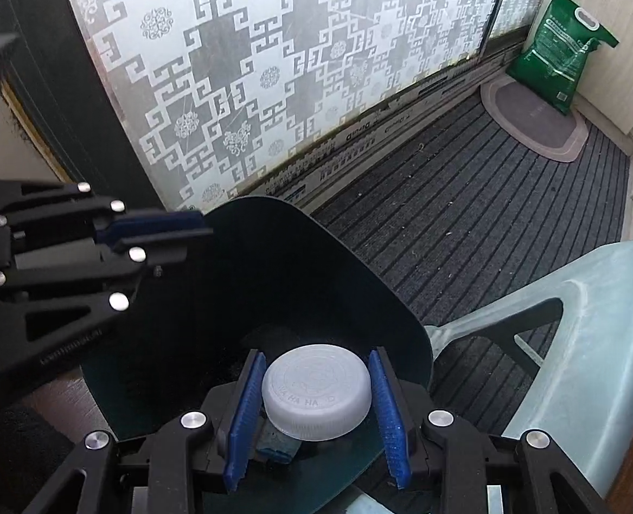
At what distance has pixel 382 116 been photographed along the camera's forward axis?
0.587 meters

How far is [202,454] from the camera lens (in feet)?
0.221

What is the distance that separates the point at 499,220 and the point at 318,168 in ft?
1.302

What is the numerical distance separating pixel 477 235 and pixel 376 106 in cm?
31.3

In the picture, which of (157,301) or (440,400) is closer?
(157,301)

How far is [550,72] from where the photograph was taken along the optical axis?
2.591 feet

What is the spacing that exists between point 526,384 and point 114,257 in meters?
0.615

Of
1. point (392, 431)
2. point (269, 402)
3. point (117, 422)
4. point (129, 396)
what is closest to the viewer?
point (392, 431)

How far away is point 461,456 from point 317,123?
47.7 cm

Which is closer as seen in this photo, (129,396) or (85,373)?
(85,373)

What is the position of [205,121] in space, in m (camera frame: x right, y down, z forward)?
(-0.116, -0.142, 0.315)

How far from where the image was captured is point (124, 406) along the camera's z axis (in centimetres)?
21.7

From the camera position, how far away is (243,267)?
343 mm

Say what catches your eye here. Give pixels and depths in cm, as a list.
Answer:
- white plastic cap (314, 392): 10.2 cm

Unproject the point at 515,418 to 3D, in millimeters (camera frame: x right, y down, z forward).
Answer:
(94, 75, 123)

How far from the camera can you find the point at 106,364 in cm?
22.6

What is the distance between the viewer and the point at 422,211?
24.45 inches

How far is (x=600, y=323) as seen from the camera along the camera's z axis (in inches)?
4.49
